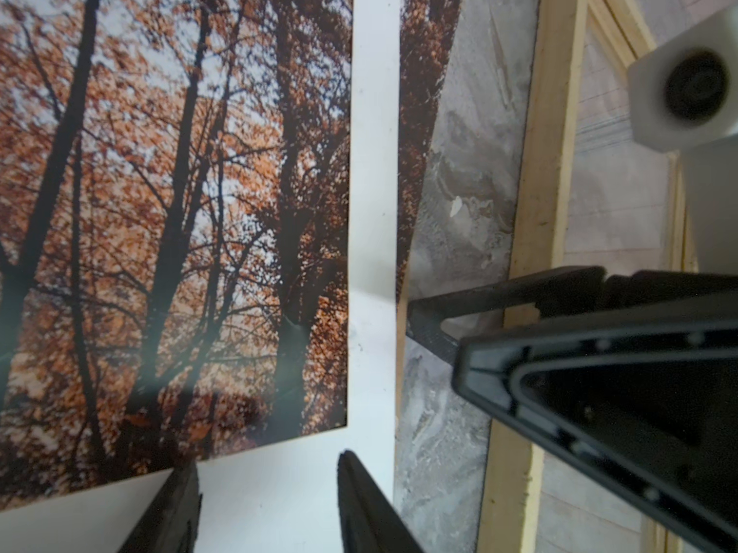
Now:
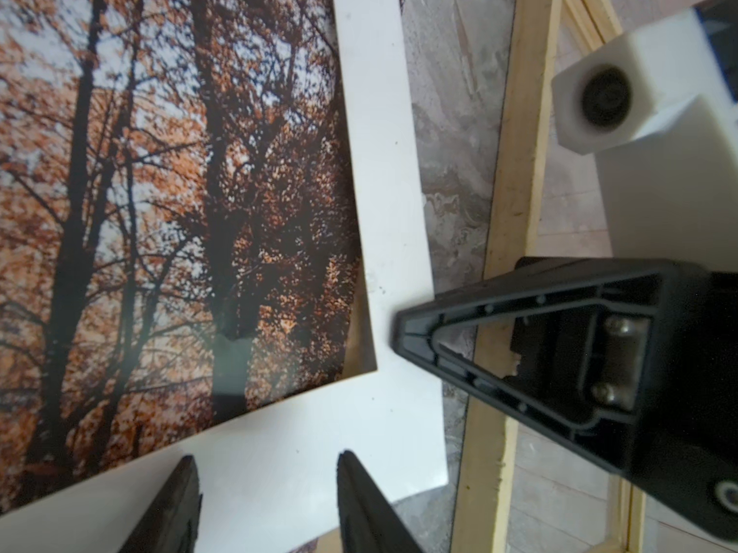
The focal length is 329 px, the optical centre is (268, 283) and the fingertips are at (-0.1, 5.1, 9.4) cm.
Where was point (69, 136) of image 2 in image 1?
[177, 135]
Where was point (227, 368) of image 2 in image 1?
[289, 349]
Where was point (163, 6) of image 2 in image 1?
[254, 30]
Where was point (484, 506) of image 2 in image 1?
[510, 521]
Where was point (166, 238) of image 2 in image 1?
[246, 228]
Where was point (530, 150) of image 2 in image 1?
[555, 159]
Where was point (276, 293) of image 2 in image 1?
[333, 286]
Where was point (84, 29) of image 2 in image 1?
[193, 48]
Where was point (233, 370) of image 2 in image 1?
[294, 352]
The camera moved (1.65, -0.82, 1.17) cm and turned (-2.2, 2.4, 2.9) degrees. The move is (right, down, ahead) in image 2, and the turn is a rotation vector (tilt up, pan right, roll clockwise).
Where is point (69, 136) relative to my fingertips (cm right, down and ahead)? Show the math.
Match in image 1: (177, 135)
Lens distortion: small
Without the rotation = (177, 135) rotated by (2.2, -2.4, -2.9) degrees = (152, 123)
Shift in x = 152 - 69 = 83 px
Pixels from centre = 152 - 268 = -116 px
Depth = (focal length * move right - pixels from centre * move ahead) / shift = (329 * 1.65 - (-116) * 1.17) / 83 = (542.85 - (-135.72)) / 83 = 678.57 / 83 = 8.2 cm
Right of the camera: about -5.0 cm
Down from the camera: about -3.4 cm
From the fingertips = (right, down, depth) - fingertips = (-5.0, -3.4, 8.2) - (-0.1, 5.1, 9.4) = (-4.9, -8.5, -1.2) cm
Is that point where the fingertips would close? no
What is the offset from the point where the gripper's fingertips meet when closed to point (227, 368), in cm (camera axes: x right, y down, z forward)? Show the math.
Match in image 1: (289, 349)
Lens distortion: small
Without the rotation = (289, 349) rotated by (2.2, -2.4, -2.9) degrees = (278, 335)
Shift in x = 278 - 227 = 51 px
Pixels from centre = 278 - 268 = 10 px
Depth = (focal length * move right - pixels from centre * move ahead) / shift = (329 * 1.65 - 10 * 1.17) / 51 = (542.85 - 11.7) / 51 = 531.15 / 51 = 10.4 cm
Right of the camera: about -1.3 cm
Down from the camera: about 2.5 cm
From the fingertips = (right, down, depth) - fingertips = (-1.3, 2.5, 10.4) - (-0.1, 5.1, 9.4) = (-1.2, -2.6, 1.0) cm
Is that point where the fingertips would close? no
